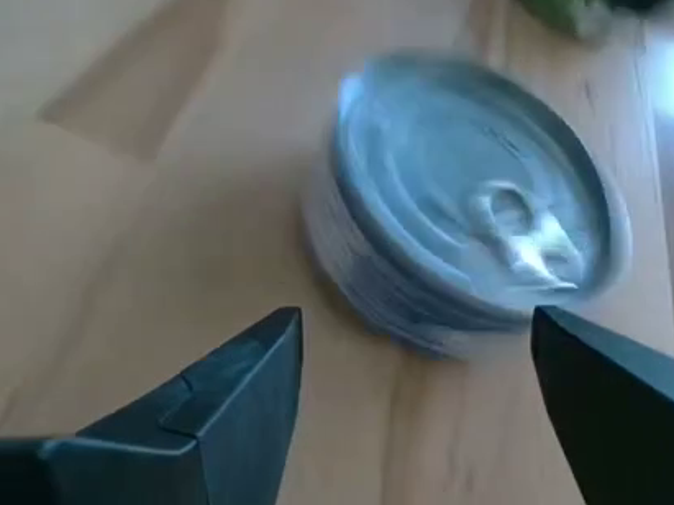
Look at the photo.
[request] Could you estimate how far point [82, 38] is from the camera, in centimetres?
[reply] 16.4
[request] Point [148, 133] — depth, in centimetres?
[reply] 15.5
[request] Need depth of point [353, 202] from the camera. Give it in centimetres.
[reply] 12.7
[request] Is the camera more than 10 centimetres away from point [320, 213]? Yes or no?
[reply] yes
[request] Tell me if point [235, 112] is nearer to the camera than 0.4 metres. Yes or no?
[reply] yes
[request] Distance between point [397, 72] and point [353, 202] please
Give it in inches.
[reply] 1.9
